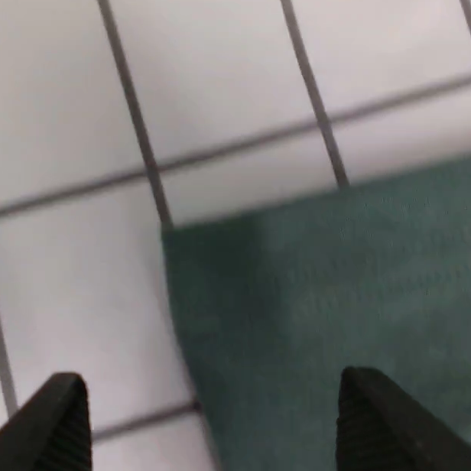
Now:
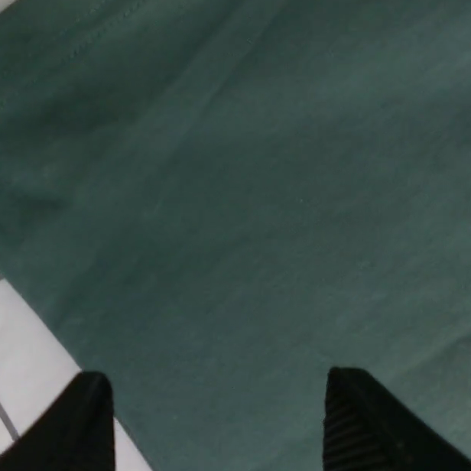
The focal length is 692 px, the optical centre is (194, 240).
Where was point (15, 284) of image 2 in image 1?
out of view
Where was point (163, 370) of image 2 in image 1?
out of view
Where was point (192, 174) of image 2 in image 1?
out of view
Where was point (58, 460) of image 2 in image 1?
on the gripper
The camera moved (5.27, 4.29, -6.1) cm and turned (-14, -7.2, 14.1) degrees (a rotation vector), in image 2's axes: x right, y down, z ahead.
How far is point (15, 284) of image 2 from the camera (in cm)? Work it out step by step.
In image 1: out of view, so can't triangulate
Estimated depth ≈ 21.6 cm
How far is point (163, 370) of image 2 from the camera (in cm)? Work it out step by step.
In image 1: out of view, so can't triangulate
Estimated depth ≈ 21.1 cm
